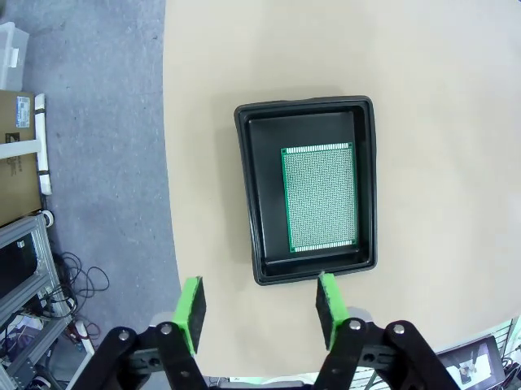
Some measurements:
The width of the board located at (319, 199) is 0.082 metres.
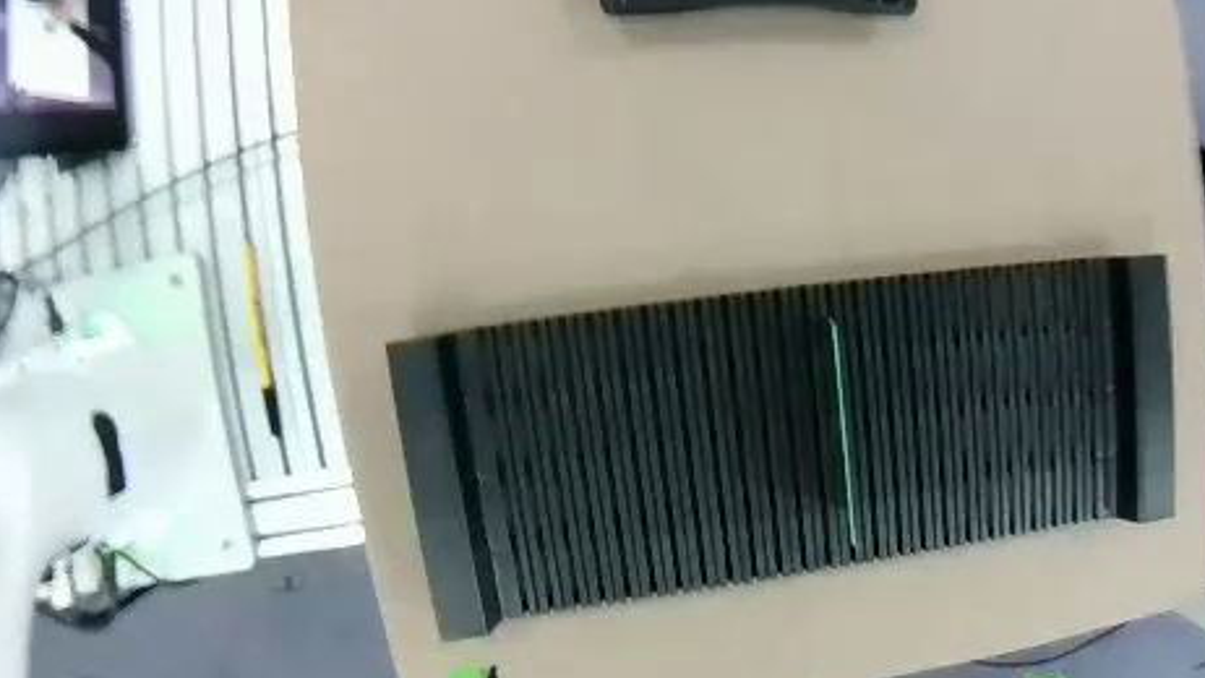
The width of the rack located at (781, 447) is 0.176 metres.
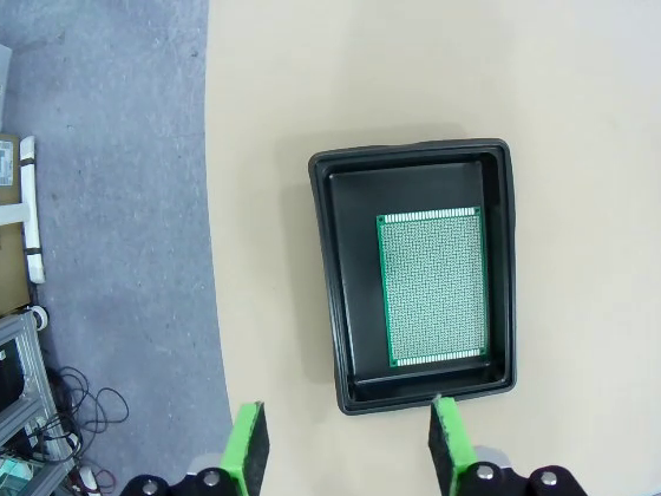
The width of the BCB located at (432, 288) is 0.082 metres.
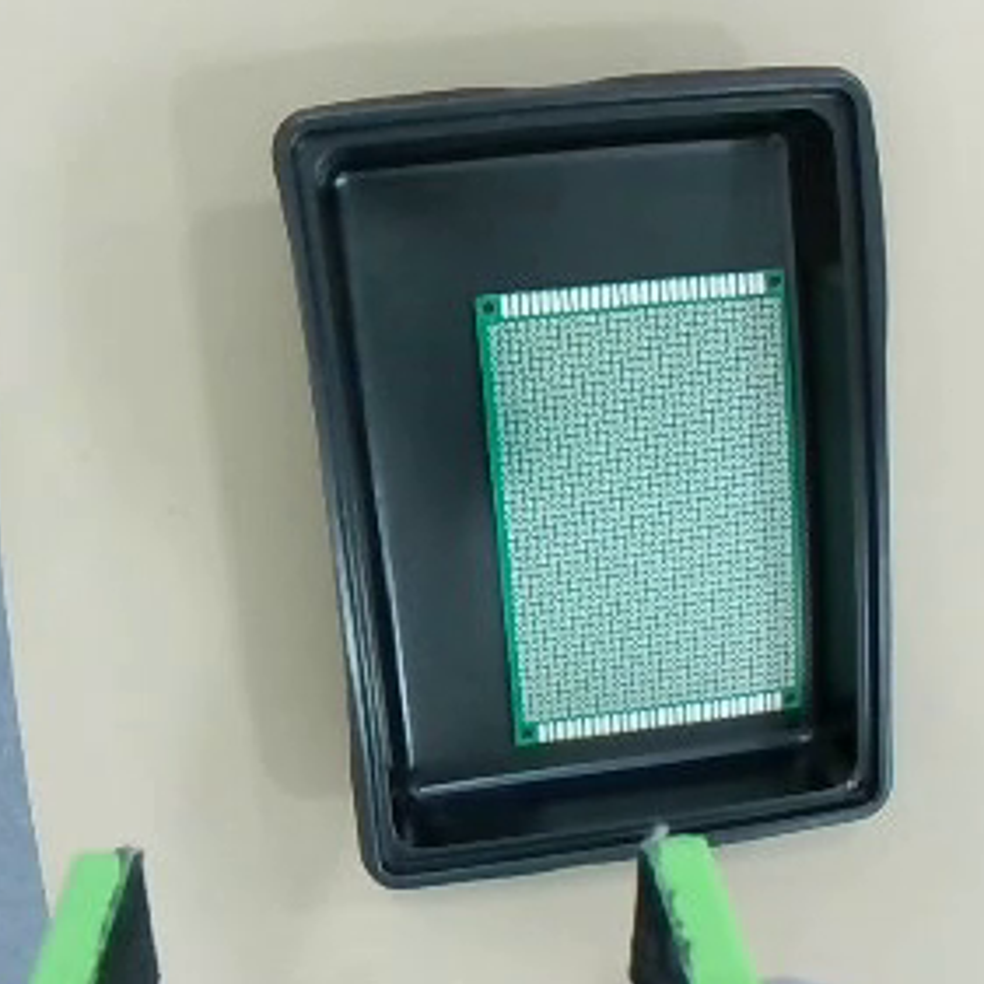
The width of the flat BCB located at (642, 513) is 0.082 metres.
